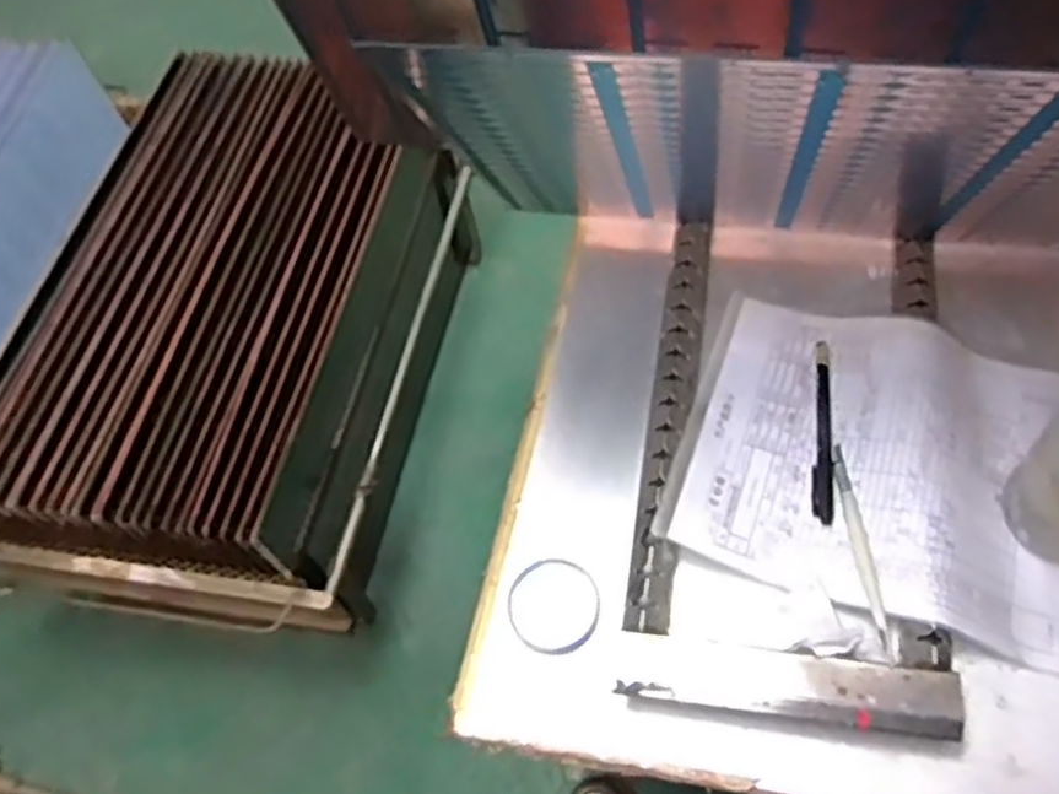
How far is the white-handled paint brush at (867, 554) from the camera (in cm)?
58.6
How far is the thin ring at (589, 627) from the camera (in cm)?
58.1
